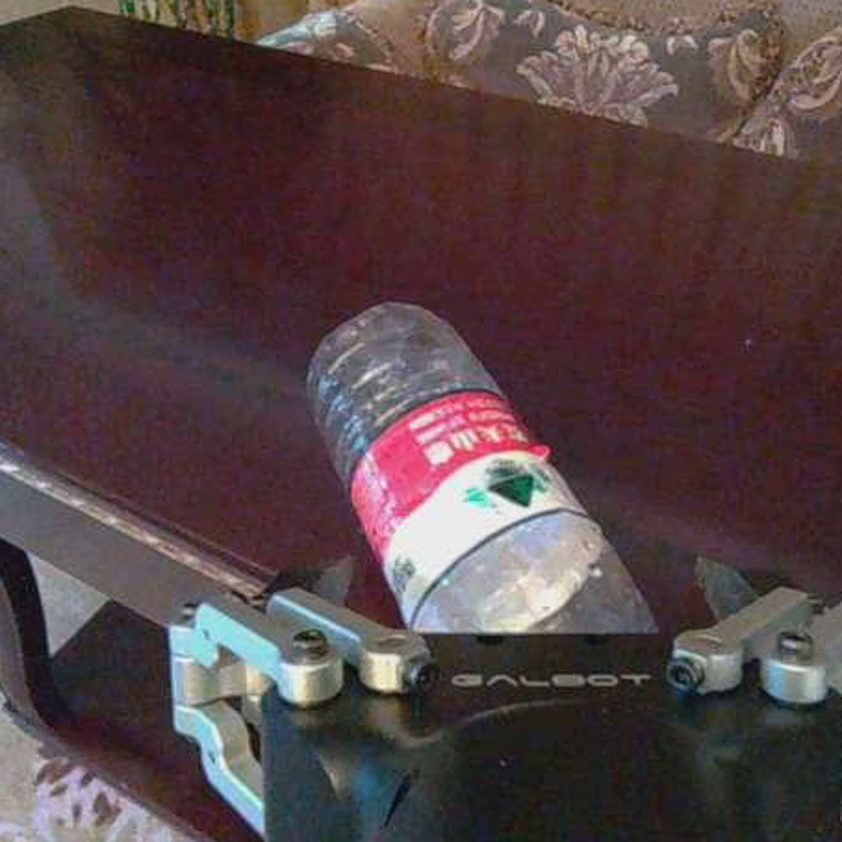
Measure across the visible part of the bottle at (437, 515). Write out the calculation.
Real size ≈ 6.0 cm
Opposite edges: (377, 554), (544, 447)
Apparent size = √((544 − 377)² + (554 − 447)²) = 198 px
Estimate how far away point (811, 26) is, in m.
1.372
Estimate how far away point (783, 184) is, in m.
0.487
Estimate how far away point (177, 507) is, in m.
0.287
